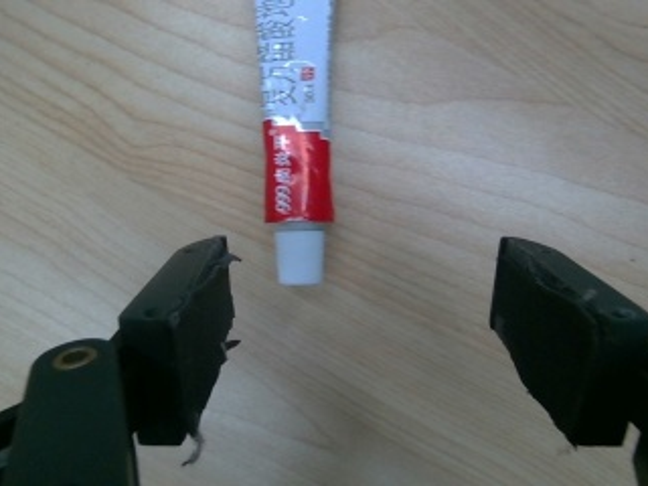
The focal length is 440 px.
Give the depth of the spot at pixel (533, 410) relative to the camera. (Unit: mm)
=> 144 millimetres
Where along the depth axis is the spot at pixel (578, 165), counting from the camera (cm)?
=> 13.8 centimetres
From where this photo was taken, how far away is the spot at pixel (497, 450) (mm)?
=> 145 millimetres
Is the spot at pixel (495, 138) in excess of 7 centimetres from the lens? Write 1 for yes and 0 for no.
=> 1
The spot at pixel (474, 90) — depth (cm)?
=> 13.8 centimetres
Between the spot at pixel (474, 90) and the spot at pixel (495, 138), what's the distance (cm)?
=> 1.7 centimetres
